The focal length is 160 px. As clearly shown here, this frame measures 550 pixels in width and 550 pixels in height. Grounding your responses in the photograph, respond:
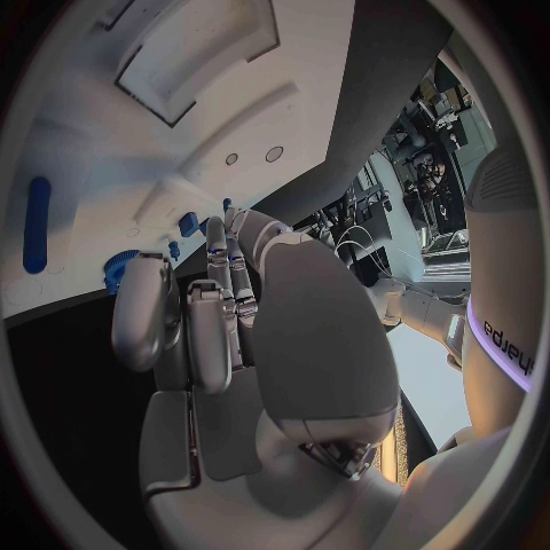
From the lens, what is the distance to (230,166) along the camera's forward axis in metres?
0.138

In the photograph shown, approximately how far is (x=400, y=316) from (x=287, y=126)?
19.70 inches

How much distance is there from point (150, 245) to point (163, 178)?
0.363 feet

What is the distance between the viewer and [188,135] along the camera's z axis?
0.285 feet

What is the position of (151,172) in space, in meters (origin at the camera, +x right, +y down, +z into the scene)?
(-0.095, -0.065, 0.092)

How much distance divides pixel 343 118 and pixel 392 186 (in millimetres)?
3259

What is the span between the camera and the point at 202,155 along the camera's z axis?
0.107m

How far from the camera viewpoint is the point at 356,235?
4.317ft

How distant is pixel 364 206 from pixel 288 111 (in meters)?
1.497

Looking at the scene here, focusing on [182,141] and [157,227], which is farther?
[157,227]

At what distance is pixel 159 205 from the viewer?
126 mm

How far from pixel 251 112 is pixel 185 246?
0.723 ft

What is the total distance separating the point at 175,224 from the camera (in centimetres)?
16.6

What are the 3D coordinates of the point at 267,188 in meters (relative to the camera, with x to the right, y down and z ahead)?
(-0.005, -0.109, 0.231)

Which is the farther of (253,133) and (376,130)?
(376,130)

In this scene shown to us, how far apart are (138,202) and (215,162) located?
0.260 ft

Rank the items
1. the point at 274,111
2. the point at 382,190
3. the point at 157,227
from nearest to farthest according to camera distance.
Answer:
the point at 274,111 → the point at 157,227 → the point at 382,190

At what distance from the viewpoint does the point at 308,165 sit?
0.746 ft

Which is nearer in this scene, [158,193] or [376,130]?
[158,193]

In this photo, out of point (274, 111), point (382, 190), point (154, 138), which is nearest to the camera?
point (154, 138)

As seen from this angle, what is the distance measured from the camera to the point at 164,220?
0.487ft

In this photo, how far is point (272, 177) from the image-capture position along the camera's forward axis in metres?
0.202

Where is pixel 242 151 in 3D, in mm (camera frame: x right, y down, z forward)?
(-26, -92, 126)
